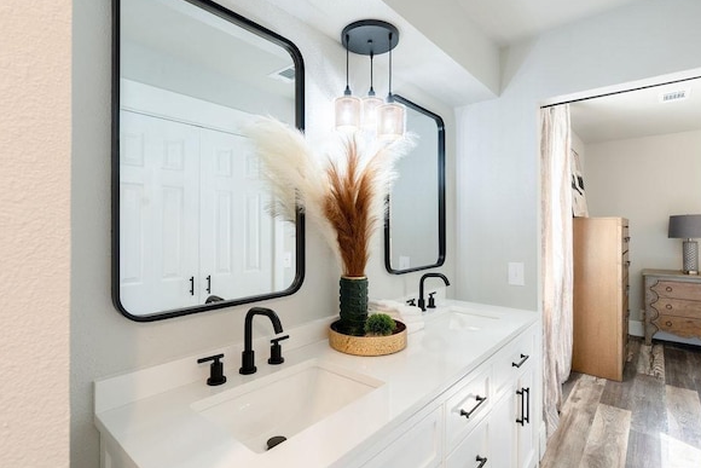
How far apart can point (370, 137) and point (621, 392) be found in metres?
2.90

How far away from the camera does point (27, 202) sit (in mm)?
392

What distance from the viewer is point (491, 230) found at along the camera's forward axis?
6.99ft

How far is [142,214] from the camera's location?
3.10ft

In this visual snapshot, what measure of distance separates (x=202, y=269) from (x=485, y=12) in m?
1.76

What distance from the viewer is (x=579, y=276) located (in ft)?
10.6

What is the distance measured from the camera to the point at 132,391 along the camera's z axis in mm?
903

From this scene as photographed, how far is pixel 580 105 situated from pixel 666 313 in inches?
85.8

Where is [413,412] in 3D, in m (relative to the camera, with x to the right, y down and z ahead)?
(0.16, 0.44, 0.90)

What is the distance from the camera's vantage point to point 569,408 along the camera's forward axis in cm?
263

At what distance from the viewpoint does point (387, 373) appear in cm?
108

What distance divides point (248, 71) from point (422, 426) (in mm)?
1180

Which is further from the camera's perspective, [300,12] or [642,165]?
[642,165]

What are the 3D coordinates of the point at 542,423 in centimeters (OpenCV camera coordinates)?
(111, 110, 211)

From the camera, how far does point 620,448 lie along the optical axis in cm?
214

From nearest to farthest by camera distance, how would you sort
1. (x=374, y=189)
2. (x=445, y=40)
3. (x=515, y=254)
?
(x=374, y=189)
(x=445, y=40)
(x=515, y=254)

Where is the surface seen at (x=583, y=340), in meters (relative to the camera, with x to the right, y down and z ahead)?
(2.06, 0.94, 3.19)

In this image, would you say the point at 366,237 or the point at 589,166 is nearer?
the point at 366,237

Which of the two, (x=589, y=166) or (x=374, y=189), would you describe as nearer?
(x=374, y=189)

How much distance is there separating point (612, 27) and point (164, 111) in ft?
6.70

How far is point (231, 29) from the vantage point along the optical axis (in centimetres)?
114

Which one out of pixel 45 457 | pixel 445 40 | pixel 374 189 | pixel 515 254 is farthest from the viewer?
pixel 515 254

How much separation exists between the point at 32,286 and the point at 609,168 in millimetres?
4837
